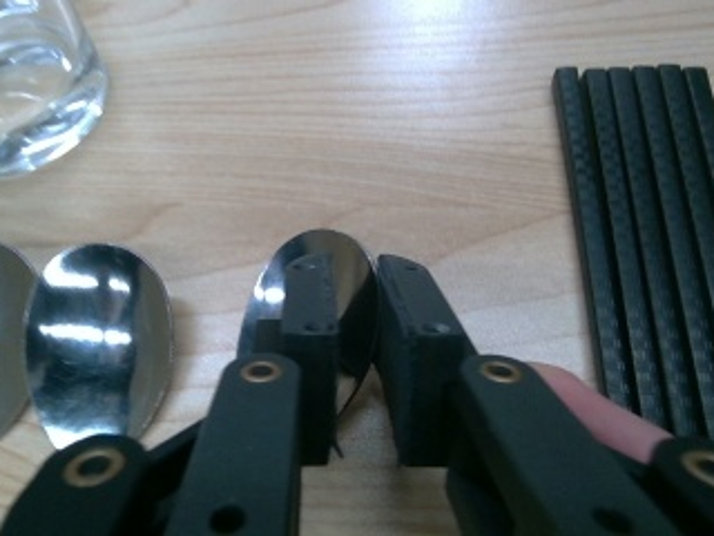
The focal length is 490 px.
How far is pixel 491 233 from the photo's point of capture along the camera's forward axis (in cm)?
13.2

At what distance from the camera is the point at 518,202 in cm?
13.6

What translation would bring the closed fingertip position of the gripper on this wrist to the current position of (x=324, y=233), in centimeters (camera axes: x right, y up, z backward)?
(-0.6, 1.4, 0.6)

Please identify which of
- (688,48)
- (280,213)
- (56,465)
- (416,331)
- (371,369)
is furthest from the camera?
(688,48)

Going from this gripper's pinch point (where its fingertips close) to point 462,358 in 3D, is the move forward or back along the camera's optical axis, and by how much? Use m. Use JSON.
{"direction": "back", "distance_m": 0.038}

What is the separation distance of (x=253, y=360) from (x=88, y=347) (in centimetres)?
5.1

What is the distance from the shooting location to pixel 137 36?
17.6cm

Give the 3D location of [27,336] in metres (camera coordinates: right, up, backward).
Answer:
(-0.074, -0.015, -0.103)

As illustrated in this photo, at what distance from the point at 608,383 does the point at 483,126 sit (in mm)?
79

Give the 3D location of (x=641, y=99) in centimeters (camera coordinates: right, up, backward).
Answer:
(8.0, 4.8, -14.5)

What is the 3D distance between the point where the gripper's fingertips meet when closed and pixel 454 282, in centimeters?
2.9

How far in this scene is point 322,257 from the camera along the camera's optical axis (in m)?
0.096

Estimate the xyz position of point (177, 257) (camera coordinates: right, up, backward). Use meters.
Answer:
(-0.050, 0.003, -0.131)

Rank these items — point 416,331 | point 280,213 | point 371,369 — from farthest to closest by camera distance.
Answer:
point 280,213
point 371,369
point 416,331

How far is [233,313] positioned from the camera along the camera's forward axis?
123 mm

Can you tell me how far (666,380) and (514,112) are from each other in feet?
0.275

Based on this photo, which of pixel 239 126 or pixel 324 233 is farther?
pixel 239 126

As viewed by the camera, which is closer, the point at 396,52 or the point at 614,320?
the point at 614,320

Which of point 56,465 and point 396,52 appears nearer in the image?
point 56,465

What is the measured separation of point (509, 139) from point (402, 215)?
4.1 centimetres

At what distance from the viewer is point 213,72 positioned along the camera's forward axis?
0.165 meters

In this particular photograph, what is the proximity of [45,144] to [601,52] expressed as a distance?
179 millimetres

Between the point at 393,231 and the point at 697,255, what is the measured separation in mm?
73

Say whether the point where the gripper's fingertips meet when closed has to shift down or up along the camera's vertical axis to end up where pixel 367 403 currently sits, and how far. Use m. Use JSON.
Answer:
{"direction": "down", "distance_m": 0.021}

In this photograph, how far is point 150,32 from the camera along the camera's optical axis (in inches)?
6.95

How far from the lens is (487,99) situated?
0.505 feet

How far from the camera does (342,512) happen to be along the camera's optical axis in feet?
0.335
